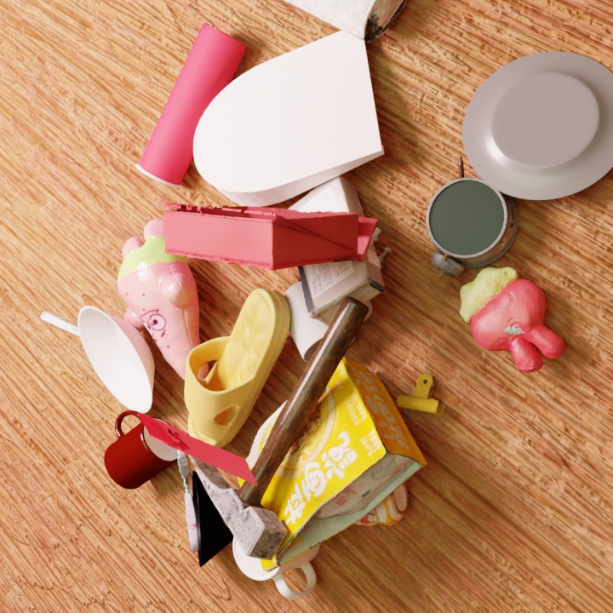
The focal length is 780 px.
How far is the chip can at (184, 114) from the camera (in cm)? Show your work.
Opposite edges: (226, 33), (155, 179)
Physical span across the line of sight ≈ 22.9 cm
Span in the image = √((226 - 155)² + (179 - 33)²) = 162 px
Distance = focal length × physical span / span in the image = 780 × 22.9 / 162 = 110.3 cm
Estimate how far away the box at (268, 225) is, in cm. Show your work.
Opposite edges: (330, 35), (328, 263)
Physical span across the line of sight ≈ 27.0 cm
Span in the image = √((330 - 328)² + (263 - 35)²) = 228 px
Distance = focal length × physical span / span in the image = 780 × 27.0 / 228 = 92.4 cm
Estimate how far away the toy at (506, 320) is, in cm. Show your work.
Opposite edges: (488, 268), (532, 371)
Physical span across the line of sight ≈ 12.5 cm
Span in the image = √((532 - 488)² + (371 - 268)²) = 112 px
Distance = focal length × physical span / span in the image = 780 × 12.5 / 112 = 87.1 cm
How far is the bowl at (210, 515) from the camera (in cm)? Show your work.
Opposite edges: (194, 473), (202, 566)
Physical span across the line of sight ≈ 12.3 cm
Span in the image = √((202 - 194)² + (566 - 473)²) = 93 px
Distance = focal length × physical span / span in the image = 780 × 12.3 / 93 = 103.2 cm
